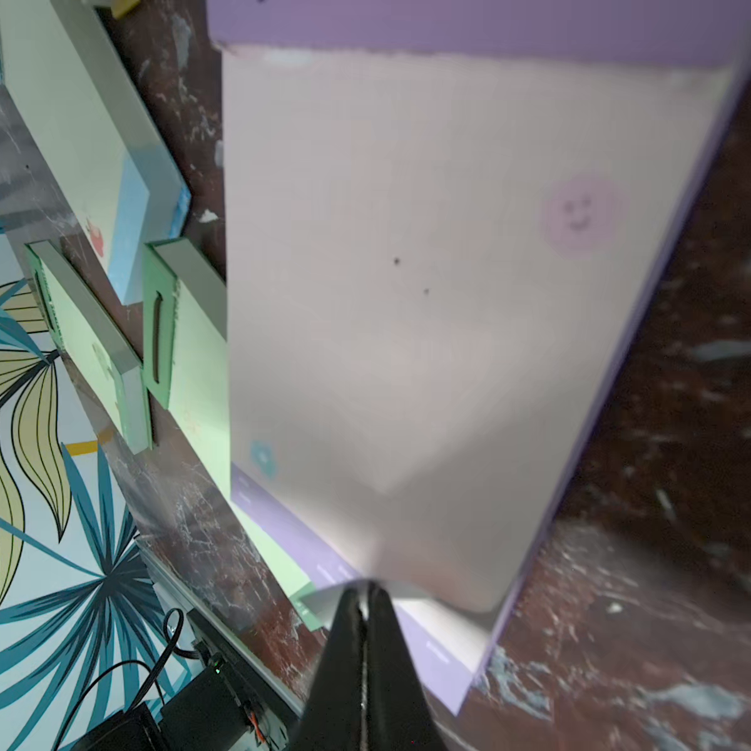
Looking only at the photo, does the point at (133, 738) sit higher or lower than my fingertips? The point at (133, 738) is lower in the photo.
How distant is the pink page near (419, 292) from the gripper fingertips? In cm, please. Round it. 7 cm from the fingertips.
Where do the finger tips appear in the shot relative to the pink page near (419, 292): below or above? In the shot, the finger tips are below the pink page near (419, 292).
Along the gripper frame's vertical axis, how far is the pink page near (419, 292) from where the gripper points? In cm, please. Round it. Shift 7 cm up.
